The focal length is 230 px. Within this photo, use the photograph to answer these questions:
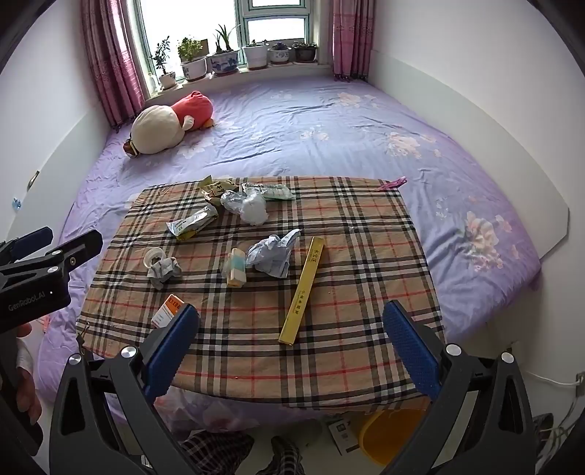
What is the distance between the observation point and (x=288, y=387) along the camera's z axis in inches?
8.18

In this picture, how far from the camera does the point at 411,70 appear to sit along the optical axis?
1001 millimetres

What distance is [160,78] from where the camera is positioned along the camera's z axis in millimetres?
1171

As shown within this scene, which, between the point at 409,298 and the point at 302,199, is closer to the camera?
the point at 409,298

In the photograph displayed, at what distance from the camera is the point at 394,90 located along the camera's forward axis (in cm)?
124.1

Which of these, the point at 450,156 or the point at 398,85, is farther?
the point at 398,85

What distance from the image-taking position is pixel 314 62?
4.626ft

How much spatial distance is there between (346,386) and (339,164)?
2.630ft

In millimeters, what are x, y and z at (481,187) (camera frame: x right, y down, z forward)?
(872, -245, 742)

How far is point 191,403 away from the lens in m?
0.380

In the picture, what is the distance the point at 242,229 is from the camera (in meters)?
0.352

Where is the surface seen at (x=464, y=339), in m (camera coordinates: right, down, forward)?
(0.492, 0.283, 0.453)

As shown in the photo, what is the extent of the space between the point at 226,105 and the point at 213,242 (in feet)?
4.335

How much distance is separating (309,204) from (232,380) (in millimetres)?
298

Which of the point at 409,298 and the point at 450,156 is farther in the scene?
the point at 450,156

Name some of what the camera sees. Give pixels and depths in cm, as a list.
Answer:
- purple flowered bedsheet (329, 121): 108.6 cm

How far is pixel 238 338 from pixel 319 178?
1.066ft

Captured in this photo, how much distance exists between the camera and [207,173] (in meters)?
0.837
